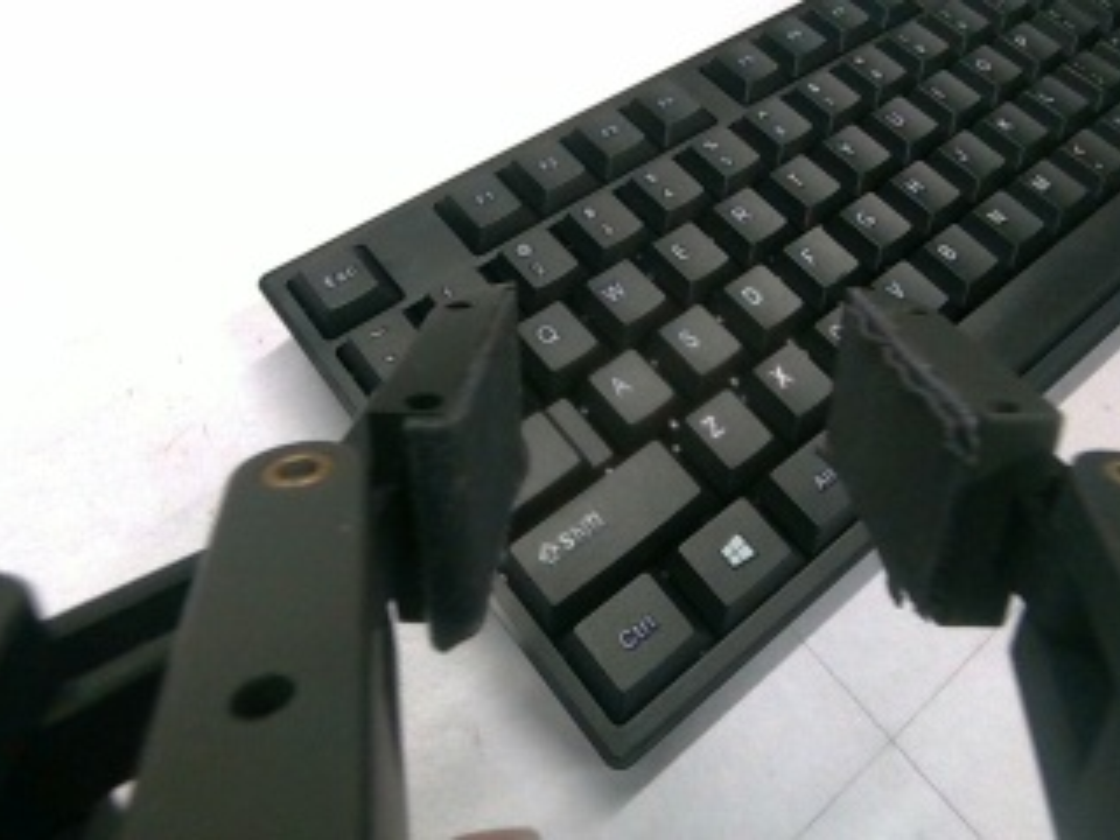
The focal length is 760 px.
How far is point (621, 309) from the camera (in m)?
0.162
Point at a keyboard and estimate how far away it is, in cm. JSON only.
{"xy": [985, 159], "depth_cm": 19.2}
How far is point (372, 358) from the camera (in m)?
0.154
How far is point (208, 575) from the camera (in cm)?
6.4
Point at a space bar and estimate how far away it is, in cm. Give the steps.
Position in the image: (1086, 267)
Opposite edges: (1055, 251), (1100, 304)
Span in the image = √((1100 - 1055)² + (304 - 251)²) = 70 px
True span ≈ 1.6 cm
Distance from the camera = focal length × true span / span in the image = 760 × 1.6 / 70 = 17.4 cm
